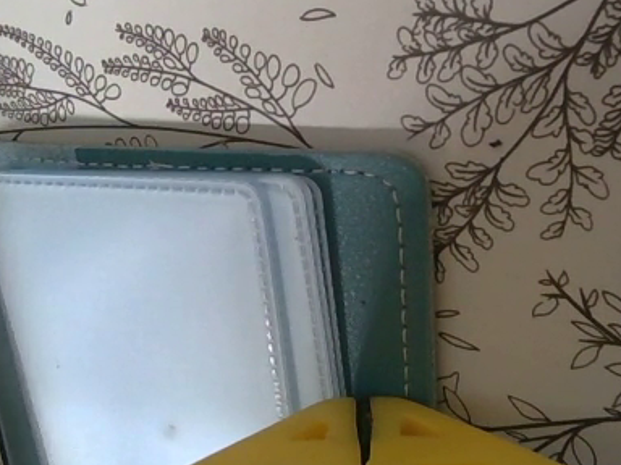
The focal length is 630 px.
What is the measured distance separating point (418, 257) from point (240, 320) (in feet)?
0.095

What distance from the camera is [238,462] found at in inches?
2.94

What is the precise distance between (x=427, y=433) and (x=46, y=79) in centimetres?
8.3

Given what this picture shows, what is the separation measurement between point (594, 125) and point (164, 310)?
68mm

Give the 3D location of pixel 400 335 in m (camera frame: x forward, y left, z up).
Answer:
(0.089, -0.013, -0.014)

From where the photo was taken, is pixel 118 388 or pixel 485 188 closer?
pixel 485 188

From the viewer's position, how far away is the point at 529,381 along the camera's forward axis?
3.39 inches

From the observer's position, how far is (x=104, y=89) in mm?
103

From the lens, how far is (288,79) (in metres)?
0.087

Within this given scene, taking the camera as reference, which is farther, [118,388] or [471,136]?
[118,388]

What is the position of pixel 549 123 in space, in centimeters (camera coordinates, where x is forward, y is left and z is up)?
(7.3, -2.9, 1.3)

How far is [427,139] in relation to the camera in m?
0.081

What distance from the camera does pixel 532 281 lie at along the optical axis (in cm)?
8.1

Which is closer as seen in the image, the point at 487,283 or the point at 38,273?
the point at 487,283

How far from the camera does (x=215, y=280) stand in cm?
9.5

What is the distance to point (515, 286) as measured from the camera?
0.082 metres

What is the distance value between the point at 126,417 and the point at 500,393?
0.064m

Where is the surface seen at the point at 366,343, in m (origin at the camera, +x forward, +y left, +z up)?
(0.091, -0.008, -0.016)

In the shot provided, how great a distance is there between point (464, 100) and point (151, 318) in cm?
5.9

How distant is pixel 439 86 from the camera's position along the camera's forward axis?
0.256 feet
